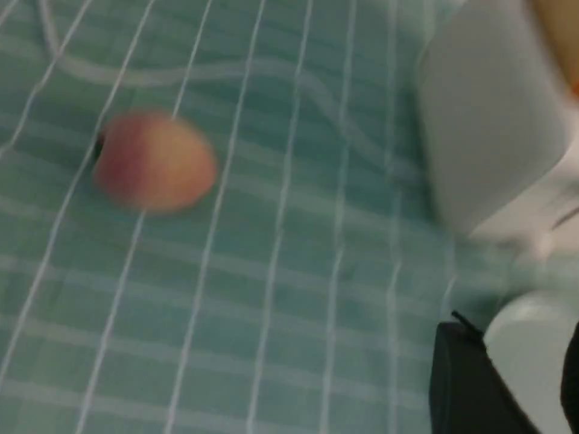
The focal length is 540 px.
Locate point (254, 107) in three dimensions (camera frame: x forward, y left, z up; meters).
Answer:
(0.459, 0.029, 0.092)

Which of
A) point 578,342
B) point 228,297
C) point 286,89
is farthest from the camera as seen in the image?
point 286,89

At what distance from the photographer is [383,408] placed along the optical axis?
14.51 inches

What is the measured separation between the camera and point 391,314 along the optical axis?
403 mm

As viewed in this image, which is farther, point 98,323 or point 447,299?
point 447,299

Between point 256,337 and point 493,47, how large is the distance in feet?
0.907

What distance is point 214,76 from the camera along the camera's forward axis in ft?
1.512

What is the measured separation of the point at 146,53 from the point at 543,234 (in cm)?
34.8

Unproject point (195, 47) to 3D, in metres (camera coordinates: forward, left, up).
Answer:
(0.469, 0.080, 0.144)

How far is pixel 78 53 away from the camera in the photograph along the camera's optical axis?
42.7cm

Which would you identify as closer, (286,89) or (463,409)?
(463,409)

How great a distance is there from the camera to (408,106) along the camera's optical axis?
519mm

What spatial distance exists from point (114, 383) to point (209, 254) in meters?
0.103

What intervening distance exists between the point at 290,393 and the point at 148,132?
18.8 centimetres

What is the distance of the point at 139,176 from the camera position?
0.339 meters

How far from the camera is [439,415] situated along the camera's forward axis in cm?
10.0

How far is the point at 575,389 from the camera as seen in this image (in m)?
0.110

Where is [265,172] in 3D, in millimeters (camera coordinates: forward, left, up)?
(430, 19, 35)

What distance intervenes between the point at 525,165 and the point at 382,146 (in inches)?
5.66

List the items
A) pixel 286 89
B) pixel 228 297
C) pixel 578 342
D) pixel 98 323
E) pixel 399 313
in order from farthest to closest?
1. pixel 286 89
2. pixel 399 313
3. pixel 228 297
4. pixel 98 323
5. pixel 578 342

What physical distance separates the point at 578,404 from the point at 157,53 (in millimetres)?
420

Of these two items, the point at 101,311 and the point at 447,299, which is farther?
the point at 447,299

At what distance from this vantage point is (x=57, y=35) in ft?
1.404
